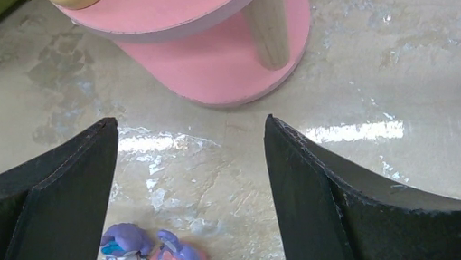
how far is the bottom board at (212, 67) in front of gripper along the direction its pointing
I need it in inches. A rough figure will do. Still 6 in.
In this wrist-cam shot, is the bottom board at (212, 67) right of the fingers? yes
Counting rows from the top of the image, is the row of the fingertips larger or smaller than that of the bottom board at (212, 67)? The row number is larger for the fingertips.
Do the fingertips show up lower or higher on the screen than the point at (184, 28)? The fingertips are lower in the image.
